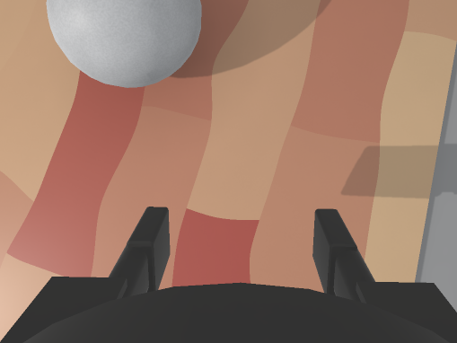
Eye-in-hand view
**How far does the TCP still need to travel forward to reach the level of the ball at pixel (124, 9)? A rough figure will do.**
About 32 mm

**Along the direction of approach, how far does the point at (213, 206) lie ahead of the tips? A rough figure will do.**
About 52 mm

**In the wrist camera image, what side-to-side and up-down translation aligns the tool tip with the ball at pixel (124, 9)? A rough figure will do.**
44 mm to the left, 73 mm up

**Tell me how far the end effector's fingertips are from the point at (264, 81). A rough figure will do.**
About 88 mm

